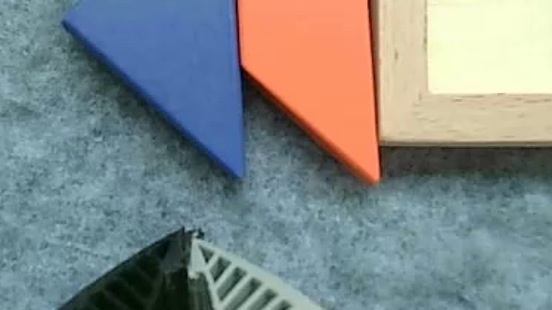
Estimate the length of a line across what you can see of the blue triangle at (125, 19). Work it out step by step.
Physical span ≈ 3.3 cm
Edges: (64, 23), (235, 13)
Span in the image = √((235 − 64)² + (23 − 13)²) = 171 px
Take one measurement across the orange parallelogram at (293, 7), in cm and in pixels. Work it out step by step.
Physical span ≈ 2.5 cm
Edges: (237, 11), (367, 2)
Span in the image = √((367 − 237)² + (11 − 2)²) = 130 px
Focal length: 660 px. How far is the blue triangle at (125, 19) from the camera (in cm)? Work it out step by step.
Depth = focal length × physical span / span in the image = 660 × 3.3 / 171 = 12.7 cm
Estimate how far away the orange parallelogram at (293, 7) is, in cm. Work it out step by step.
Depth = focal length × physical span / span in the image = 660 × 2.5 / 130 = 12.7 cm
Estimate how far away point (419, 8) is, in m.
0.129
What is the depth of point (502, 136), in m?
0.127
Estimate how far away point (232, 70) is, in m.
0.126
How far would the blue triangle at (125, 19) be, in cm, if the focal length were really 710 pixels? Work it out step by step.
Depth = focal length × physical span / span in the image = 710 × 3.3 / 171 = 13.7 cm
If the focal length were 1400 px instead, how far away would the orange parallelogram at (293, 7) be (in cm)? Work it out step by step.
Depth = focal length × physical span / span in the image = 1400 × 2.5 / 130 = 26.9 cm
